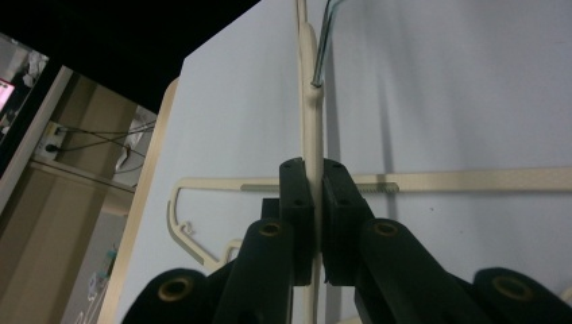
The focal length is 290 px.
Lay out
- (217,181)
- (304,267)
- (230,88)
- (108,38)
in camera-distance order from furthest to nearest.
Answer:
(108,38), (230,88), (217,181), (304,267)

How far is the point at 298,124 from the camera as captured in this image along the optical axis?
0.275 metres

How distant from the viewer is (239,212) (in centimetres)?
28.3

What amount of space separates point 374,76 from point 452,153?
0.309 feet

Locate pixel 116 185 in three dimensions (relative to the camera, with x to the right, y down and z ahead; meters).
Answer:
(-0.882, 0.121, 1.513)

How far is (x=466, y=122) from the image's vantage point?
181 mm

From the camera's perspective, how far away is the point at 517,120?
164 millimetres

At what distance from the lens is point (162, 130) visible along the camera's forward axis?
0.518 meters

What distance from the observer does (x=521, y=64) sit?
0.173 meters

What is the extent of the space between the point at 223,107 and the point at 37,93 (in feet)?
4.488

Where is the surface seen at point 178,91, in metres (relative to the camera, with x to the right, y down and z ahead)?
(-0.180, -0.119, 0.488)

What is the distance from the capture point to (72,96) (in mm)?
1396

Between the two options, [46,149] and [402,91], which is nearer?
[402,91]

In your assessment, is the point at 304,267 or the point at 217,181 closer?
the point at 304,267

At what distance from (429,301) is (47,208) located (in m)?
1.655

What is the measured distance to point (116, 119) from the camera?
1544 mm

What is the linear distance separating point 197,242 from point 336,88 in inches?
8.21
